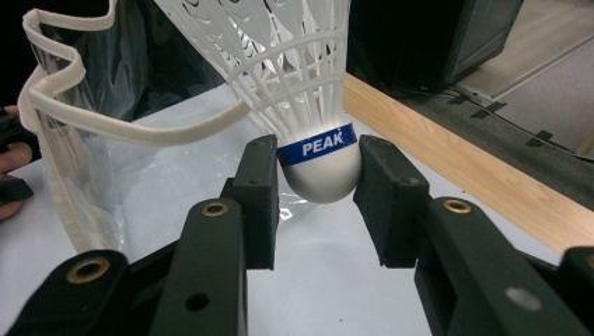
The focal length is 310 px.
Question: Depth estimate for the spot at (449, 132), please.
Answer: 0.453 metres

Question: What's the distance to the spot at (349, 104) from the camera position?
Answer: 0.512 metres

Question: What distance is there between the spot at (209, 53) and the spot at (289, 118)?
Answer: 0.031 metres

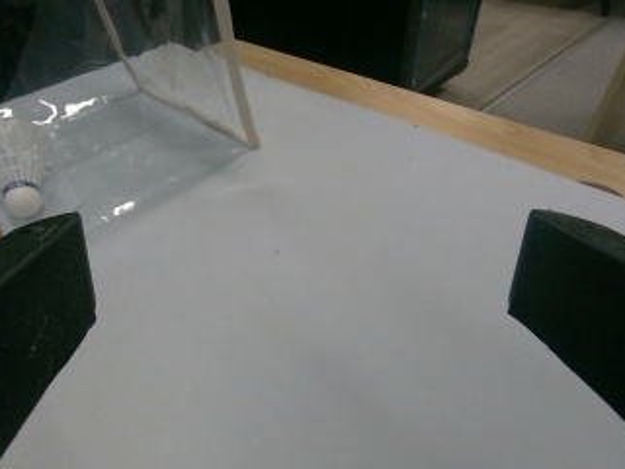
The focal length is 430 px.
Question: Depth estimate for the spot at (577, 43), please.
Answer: 2.438 metres

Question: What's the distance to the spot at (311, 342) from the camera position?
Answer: 0.240 metres

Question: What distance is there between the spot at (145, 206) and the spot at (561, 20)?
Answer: 3.144 metres

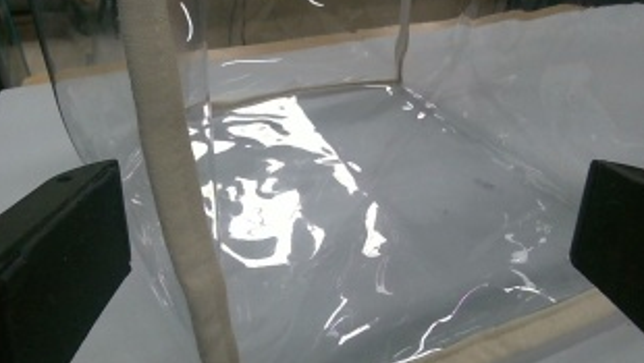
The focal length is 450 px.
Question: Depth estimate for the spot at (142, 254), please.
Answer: 0.211 metres

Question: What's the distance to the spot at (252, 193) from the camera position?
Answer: 0.256 metres

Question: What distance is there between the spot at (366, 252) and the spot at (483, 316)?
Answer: 0.058 metres

